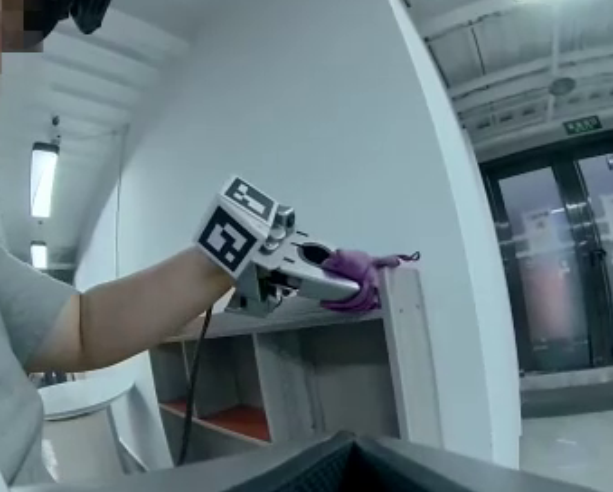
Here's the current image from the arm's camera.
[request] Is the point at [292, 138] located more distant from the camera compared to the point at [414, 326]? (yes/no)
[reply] yes
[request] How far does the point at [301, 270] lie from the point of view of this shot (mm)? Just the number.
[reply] 290
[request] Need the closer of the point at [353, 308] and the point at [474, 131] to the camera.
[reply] point at [353, 308]
